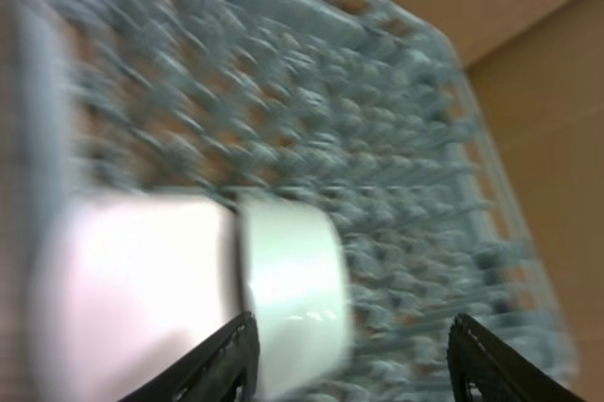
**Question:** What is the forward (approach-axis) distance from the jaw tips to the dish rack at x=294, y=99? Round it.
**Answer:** The dish rack at x=294, y=99 lies ahead of the gripper tips, along the gripper axis, by 32 centimetres.

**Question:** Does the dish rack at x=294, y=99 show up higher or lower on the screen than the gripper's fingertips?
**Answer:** The dish rack at x=294, y=99 is higher in the image.

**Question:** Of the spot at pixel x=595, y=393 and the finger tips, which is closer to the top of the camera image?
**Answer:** The finger tips are closer to the top edge than the spot at pixel x=595, y=393.

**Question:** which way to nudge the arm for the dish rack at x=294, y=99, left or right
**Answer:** To line up with the dish rack at x=294, y=99, the gripper must shift left.

